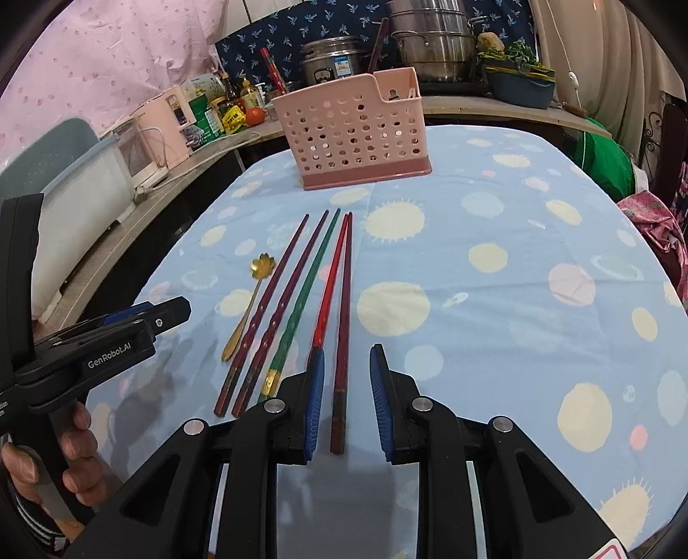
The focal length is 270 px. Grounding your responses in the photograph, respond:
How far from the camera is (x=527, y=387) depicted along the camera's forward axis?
0.125 metres

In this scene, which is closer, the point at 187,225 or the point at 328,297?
the point at 328,297

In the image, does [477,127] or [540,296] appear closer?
[540,296]

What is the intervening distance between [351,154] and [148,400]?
0.361m

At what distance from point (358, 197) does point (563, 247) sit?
237mm

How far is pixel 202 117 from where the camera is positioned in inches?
25.87

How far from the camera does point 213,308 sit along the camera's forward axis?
0.241m

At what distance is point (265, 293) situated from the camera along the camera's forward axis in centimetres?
23.5

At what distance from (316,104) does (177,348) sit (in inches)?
12.27

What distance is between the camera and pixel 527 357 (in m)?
0.137

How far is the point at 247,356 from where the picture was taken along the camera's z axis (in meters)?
0.192

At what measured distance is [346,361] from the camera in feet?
0.560

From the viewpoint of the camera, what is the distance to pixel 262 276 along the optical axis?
25.2cm

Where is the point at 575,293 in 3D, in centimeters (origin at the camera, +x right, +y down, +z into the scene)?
(17.9, 0.4, 15.1)

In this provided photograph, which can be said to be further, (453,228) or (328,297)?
(453,228)

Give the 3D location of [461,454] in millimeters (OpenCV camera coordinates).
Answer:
(29, 42, 54)

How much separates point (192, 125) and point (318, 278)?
83.4 cm

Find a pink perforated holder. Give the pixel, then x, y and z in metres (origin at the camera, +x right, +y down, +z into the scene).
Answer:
(356, 137), at (0.013, -0.187, 0.293)
